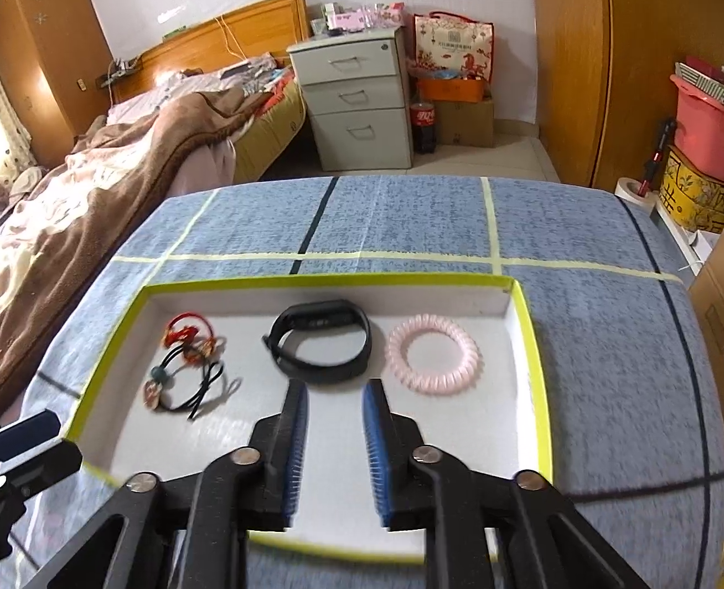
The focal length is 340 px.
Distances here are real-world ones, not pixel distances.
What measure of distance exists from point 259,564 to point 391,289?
0.570 ft

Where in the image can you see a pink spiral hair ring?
[435,353]

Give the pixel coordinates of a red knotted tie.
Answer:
[185,332]

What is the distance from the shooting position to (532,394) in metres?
0.148

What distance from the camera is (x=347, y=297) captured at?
215 millimetres

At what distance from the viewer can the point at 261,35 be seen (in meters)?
1.237

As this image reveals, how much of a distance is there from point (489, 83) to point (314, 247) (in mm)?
1440

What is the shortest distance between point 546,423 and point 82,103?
2500mm

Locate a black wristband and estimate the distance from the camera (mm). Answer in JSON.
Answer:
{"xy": [321, 343], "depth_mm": 212}

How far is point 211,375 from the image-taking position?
20.6 cm

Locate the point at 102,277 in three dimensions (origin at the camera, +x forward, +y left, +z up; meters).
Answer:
(0.311, 0.298, 0.023)

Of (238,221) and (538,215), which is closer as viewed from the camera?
(538,215)

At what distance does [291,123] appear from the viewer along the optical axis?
1.125 m

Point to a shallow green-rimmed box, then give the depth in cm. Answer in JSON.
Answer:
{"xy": [531, 354], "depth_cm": 15.7}

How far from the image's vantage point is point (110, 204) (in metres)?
0.589

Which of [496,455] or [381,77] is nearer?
[496,455]

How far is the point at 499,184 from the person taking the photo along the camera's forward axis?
11.91 inches

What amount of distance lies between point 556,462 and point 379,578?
106mm

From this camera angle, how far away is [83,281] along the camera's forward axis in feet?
1.503

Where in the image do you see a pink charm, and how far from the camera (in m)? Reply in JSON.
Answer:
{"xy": [152, 395], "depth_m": 0.191}

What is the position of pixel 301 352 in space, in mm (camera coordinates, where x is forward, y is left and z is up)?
(210, 38, -36)

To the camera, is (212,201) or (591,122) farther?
(591,122)
